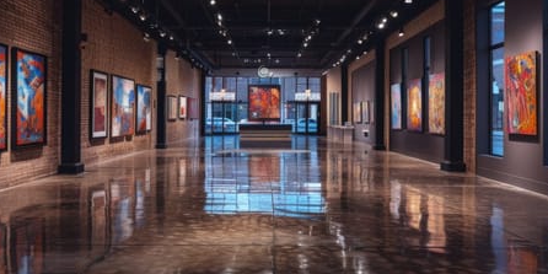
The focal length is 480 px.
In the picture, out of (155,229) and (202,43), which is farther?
(202,43)

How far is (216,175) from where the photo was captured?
36.6 feet

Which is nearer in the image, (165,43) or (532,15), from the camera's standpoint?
(532,15)

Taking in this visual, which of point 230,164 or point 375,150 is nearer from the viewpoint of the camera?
point 230,164

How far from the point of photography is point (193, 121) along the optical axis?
29761 millimetres

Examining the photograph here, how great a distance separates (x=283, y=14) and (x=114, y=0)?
272 inches

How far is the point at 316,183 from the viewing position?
982 centimetres

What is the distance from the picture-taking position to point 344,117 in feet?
99.4

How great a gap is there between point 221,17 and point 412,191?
8867mm

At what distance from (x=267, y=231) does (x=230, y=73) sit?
92.1ft

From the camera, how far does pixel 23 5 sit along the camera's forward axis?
9.40 meters

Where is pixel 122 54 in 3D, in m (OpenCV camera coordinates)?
(-4.91, -2.67, 15.47)

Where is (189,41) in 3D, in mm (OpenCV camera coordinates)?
(-3804, -4330, 21577)

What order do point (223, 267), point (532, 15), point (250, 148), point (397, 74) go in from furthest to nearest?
point (250, 148), point (397, 74), point (532, 15), point (223, 267)

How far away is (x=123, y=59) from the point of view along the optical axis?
15605 millimetres

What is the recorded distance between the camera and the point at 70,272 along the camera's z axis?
4128mm

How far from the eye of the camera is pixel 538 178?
8825 mm

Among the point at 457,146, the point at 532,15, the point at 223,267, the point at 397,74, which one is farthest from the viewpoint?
the point at 397,74

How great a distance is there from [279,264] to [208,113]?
31.7 meters

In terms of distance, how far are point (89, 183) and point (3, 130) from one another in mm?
1832

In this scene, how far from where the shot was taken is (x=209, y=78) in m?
35.4

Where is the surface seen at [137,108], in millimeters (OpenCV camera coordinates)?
(-4833, -1004, 16938)

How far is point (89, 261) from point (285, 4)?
13.9 metres
